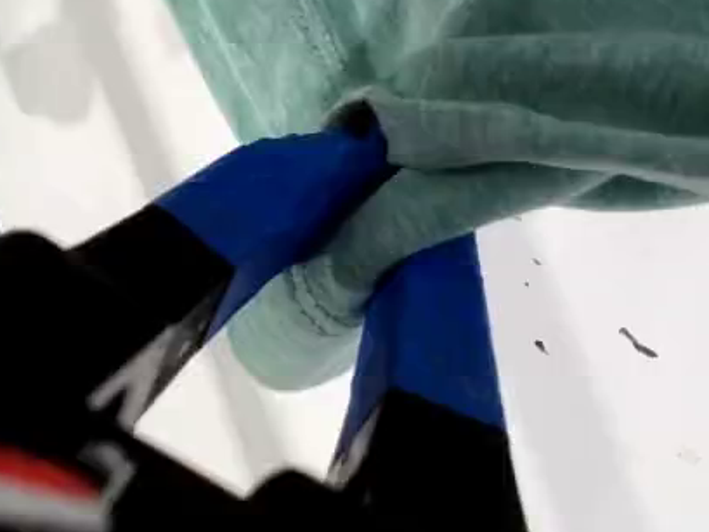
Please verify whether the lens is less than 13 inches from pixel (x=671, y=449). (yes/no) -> Yes
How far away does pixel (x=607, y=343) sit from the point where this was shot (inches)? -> 9.0 inches
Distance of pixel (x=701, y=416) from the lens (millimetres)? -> 221 millimetres
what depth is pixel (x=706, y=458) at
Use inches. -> 8.9 inches
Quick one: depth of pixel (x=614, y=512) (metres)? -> 0.253 metres
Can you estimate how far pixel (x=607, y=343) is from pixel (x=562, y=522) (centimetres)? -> 7.1 centimetres
